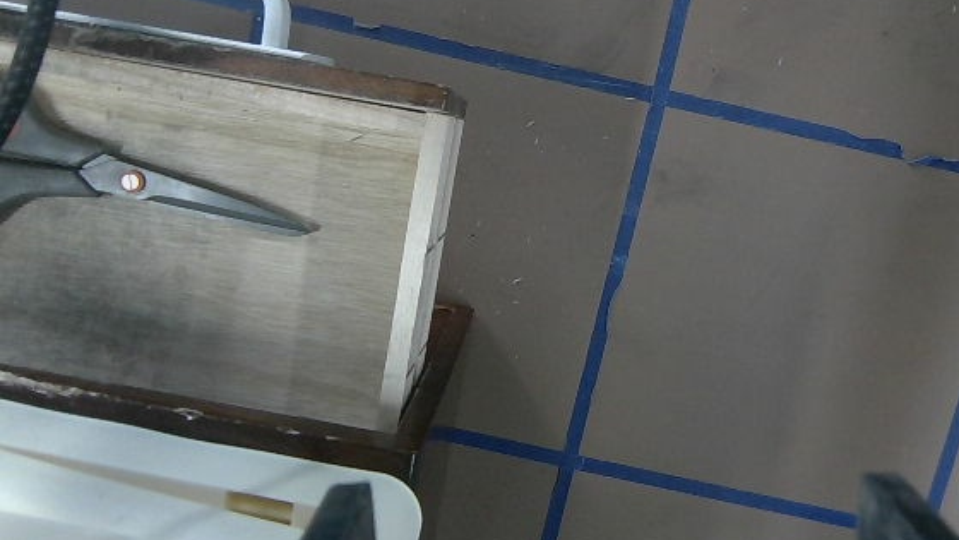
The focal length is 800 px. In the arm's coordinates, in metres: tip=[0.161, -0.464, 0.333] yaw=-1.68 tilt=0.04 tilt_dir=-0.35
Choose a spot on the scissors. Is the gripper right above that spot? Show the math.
Scissors: at (47, 160)
Spot straight below the gripper: (570, 269)
Gap right in the picture: about -0.222 m
Gap up in the picture: about 0.071 m
Picture right, in the arm's axes = (cos(yaw), sin(yaw)) = (cos(-1.68), sin(-1.68)) = (-0.109, -0.994)
Picture up, in the arm's axes = (-sin(yaw), cos(yaw)) = (0.994, -0.109)
Move = gap right * picture right + gap up * picture up = -0.222 * (-0.109, -0.994) + 0.071 * (0.994, -0.109) = (0.095, 0.213) m
New position = tip + move = (0.161, -0.464) + (0.095, 0.213) = (0.256, -0.251) m
Distance to move = sqrt(0.095^2 + 0.213^2) = 0.233 m
Lined up (within 0.02 m)? 0.233 >= 0.02, so no
